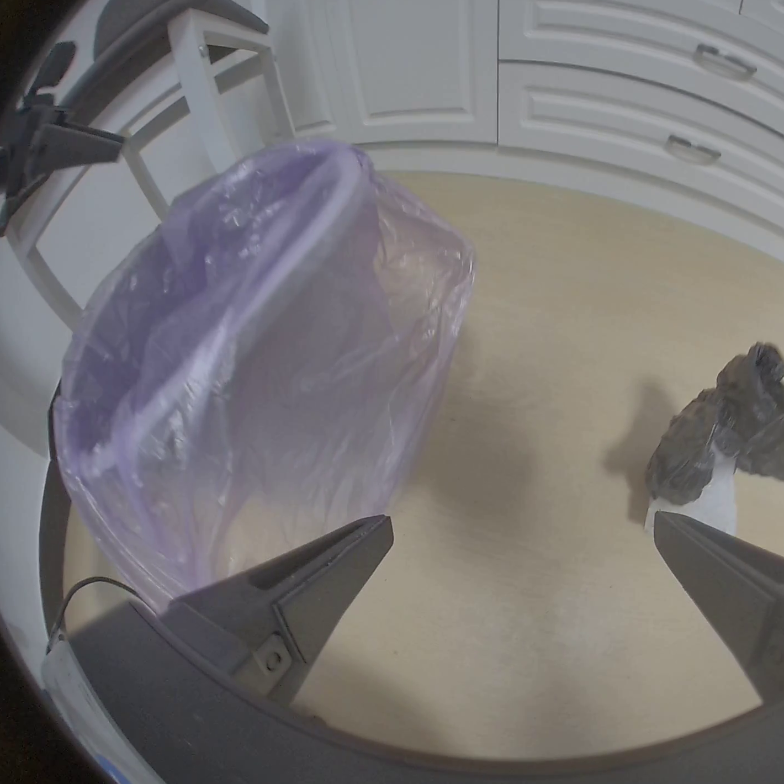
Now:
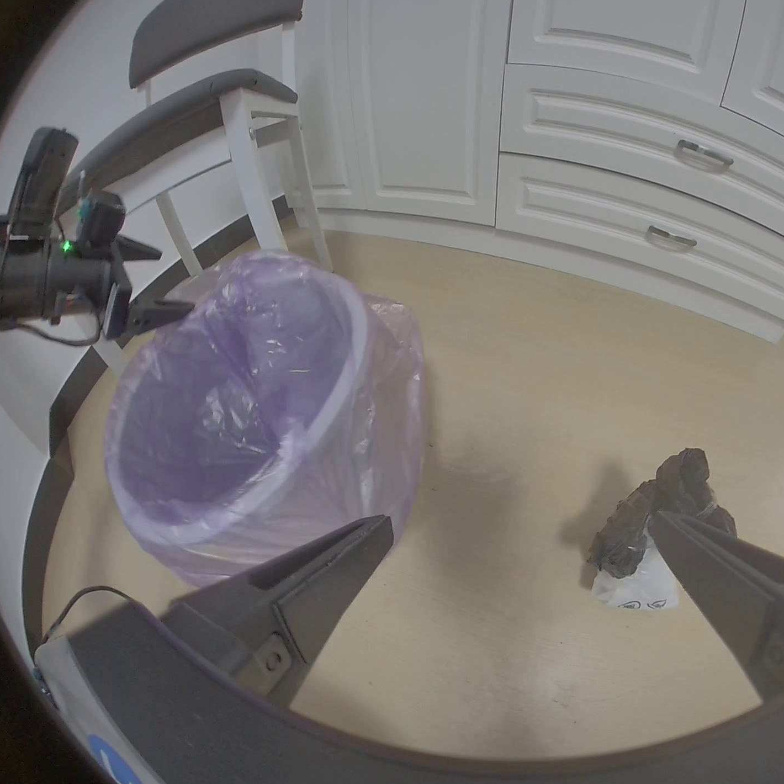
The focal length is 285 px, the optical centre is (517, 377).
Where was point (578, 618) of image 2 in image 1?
[628, 556]
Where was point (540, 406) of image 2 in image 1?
[566, 322]
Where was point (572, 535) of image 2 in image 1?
[616, 462]
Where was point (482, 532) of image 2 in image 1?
[513, 464]
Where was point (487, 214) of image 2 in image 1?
[488, 130]
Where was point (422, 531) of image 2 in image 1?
[443, 469]
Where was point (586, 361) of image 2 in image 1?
[611, 276]
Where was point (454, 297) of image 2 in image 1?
[457, 218]
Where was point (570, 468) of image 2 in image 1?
[606, 387]
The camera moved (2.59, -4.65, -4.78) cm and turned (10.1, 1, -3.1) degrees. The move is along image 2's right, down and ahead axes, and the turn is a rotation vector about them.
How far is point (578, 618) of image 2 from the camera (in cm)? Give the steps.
In image 1: (628, 556)
Lens distortion: too large to triangulate
Estimated depth ~ 25.3 cm
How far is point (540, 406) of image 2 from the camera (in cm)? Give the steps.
In image 1: (566, 322)
Lens distortion: small
Without the rotation = (566, 322) rotated by (-10.1, -1, 3.1) degrees = (562, 375)
Shift in y = 375 - 406 = -31 px
Pixels from centre = 375 - 377 = -2 px
Depth = (focal length * move down - pixels from centre * move ahead) / shift = (285 * (-4.65) - (-2) * (-4.78)) / (-31) = (-1325.25 - 9.56) / (-31) = -1334.81 / (-31) = 43.1 cm
